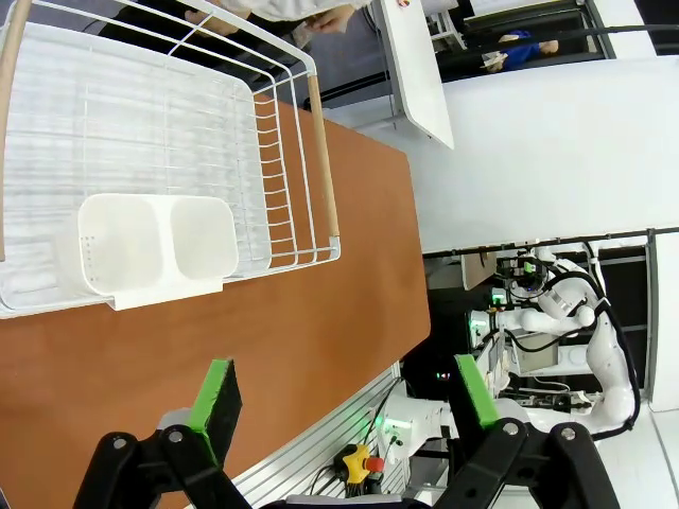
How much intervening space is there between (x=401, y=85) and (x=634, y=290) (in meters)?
3.033

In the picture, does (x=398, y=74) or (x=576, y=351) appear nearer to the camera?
(x=398, y=74)

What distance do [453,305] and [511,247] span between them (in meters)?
0.576

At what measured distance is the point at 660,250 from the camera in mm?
2036

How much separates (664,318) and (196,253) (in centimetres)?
305.7

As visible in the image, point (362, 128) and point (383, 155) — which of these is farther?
point (362, 128)

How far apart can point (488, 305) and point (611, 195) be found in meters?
1.133

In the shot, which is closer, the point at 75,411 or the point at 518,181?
the point at 75,411

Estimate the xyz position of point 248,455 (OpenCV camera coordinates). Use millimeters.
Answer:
(-132, 286, 505)

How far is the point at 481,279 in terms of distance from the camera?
221.3 cm

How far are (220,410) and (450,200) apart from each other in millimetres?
1735

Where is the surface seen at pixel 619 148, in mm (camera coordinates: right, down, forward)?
(1245, -496, 1337)

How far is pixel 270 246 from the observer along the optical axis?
0.596 meters

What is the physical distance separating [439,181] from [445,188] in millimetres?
40

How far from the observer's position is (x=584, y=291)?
0.862 m

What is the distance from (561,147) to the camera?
146.5cm

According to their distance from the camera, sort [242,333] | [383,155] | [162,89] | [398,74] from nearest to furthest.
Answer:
[162,89]
[242,333]
[383,155]
[398,74]

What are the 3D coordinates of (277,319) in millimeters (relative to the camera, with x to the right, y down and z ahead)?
(-97, 94, 600)

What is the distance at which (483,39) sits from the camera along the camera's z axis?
3.894 meters

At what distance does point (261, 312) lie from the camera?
57.1 centimetres

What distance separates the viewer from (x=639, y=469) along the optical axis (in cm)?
144.3

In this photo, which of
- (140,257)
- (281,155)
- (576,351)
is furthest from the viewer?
(576,351)

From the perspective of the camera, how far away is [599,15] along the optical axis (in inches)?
113.42
